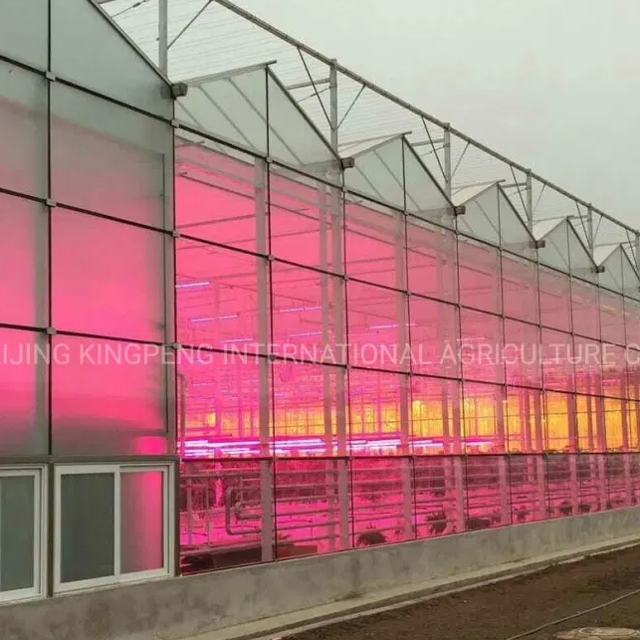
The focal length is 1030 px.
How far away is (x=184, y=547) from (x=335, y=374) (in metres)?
4.41

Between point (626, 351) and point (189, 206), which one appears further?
point (626, 351)

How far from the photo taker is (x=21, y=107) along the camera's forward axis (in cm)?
1189

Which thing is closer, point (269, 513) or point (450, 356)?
point (269, 513)

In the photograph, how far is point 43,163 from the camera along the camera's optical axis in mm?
11970

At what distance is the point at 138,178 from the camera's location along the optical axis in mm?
13260

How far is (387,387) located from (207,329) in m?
4.69

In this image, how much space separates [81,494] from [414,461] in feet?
25.7

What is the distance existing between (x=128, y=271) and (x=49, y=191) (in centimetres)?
142

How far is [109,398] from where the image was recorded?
12305 millimetres

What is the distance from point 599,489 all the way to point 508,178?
27.2 feet

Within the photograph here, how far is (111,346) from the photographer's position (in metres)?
12.4

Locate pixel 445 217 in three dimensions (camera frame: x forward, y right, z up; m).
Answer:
(20.61, 2.51, 2.05)

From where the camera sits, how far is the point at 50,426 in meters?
11.5

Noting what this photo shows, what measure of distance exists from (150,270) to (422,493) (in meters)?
7.63

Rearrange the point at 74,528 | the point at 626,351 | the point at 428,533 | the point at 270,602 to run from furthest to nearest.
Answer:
the point at 626,351, the point at 428,533, the point at 270,602, the point at 74,528

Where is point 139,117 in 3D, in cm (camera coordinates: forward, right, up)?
(1344, -229, 257)

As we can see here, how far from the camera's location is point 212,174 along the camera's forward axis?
1466cm

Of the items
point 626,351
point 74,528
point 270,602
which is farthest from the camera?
point 626,351

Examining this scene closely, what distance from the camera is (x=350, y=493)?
16561 millimetres

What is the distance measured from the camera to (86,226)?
1238cm

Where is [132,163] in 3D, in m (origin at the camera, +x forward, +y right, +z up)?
(13.22, -2.34, 1.96)

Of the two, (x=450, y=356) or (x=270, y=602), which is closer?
(x=270, y=602)
